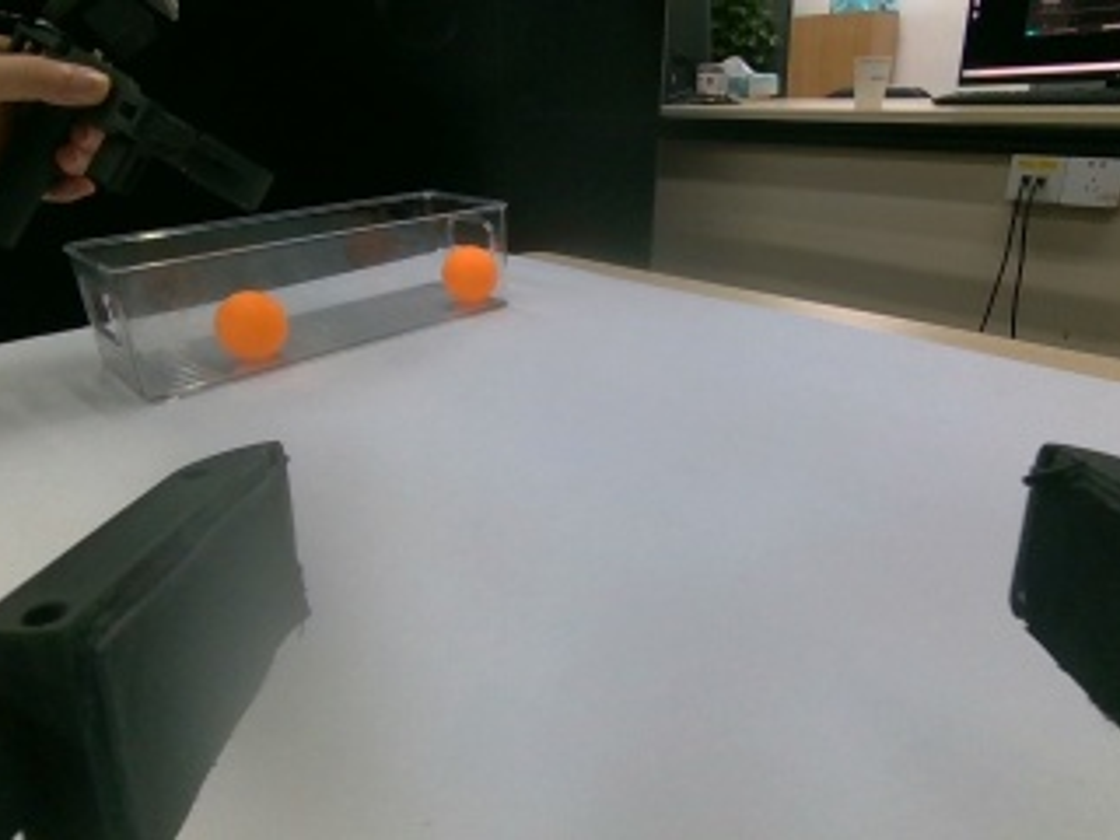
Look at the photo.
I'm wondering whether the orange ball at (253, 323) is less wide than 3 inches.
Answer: yes
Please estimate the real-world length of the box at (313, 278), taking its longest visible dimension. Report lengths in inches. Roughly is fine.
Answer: around 10 inches
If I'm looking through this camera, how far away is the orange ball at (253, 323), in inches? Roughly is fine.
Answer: around 17 inches
